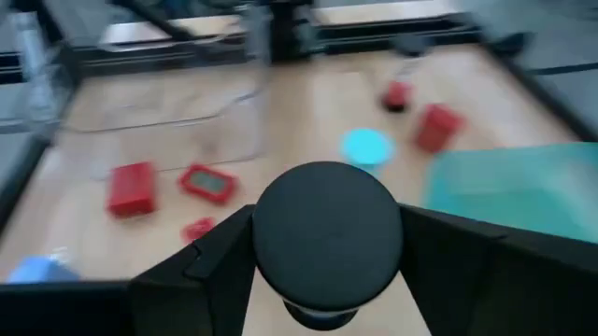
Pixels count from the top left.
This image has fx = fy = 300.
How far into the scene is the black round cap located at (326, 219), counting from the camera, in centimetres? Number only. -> 8.7
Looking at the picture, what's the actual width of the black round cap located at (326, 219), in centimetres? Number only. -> 4.4
